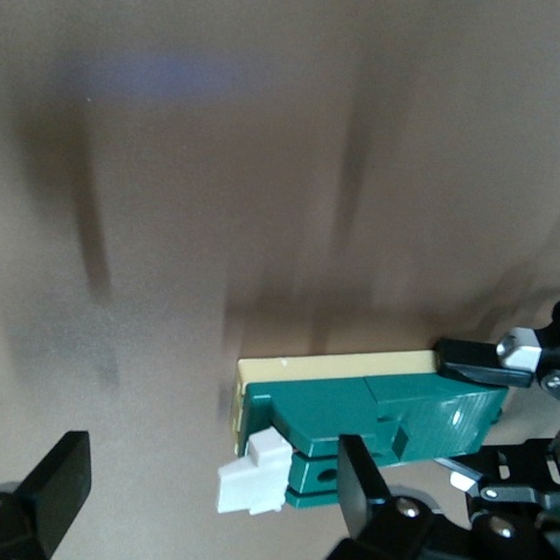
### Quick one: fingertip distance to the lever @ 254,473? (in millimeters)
17

